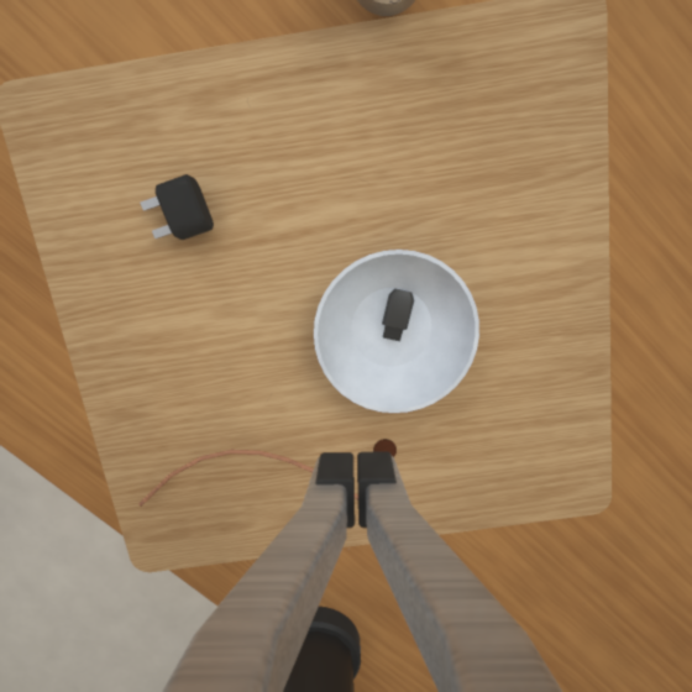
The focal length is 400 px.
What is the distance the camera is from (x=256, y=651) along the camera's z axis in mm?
63

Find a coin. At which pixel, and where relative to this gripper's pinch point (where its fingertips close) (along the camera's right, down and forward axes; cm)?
[386,445], offset (3.3, 4.9, 23.4)

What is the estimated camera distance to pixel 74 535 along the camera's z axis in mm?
1133

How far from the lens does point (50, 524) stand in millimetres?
1126

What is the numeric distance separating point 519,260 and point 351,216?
14.3 centimetres

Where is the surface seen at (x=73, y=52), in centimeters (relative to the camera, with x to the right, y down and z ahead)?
(-20.3, -21.9, 30.0)

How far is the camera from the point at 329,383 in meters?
0.353

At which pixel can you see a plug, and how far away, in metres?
[397, 314], 0.327 metres

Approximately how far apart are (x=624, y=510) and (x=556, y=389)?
144 mm

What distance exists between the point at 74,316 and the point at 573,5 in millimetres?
458

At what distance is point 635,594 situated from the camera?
1.315ft

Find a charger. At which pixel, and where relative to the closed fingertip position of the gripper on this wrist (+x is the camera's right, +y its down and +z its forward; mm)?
[181, 208], offset (-126, -143, 169)

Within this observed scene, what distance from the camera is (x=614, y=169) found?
1.044ft

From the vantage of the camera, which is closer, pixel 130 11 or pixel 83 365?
pixel 130 11

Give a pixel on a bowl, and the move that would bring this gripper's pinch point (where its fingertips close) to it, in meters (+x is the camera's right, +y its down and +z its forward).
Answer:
(420, 346), offset (0.061, -0.041, 0.213)

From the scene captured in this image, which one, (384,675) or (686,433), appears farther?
(384,675)

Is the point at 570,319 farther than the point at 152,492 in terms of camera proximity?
No

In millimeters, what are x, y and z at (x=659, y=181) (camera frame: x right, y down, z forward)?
(250, -131, 320)

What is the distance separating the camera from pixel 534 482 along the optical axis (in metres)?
0.374

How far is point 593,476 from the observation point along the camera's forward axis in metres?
0.373

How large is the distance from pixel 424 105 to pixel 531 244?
0.453 feet
